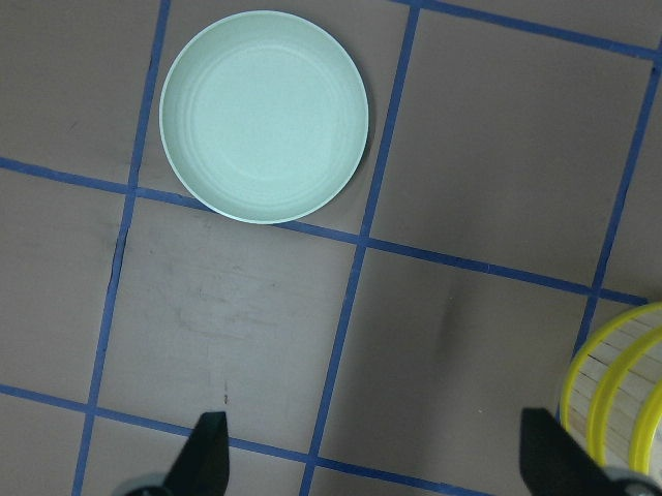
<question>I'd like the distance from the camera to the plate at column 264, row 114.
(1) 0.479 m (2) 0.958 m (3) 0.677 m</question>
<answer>(1) 0.479 m</answer>
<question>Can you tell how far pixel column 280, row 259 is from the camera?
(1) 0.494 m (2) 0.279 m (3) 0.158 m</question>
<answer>(1) 0.494 m</answer>
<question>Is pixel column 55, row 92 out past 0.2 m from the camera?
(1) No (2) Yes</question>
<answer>(2) Yes</answer>
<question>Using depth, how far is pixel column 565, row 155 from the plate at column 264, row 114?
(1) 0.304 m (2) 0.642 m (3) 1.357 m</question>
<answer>(1) 0.304 m</answer>
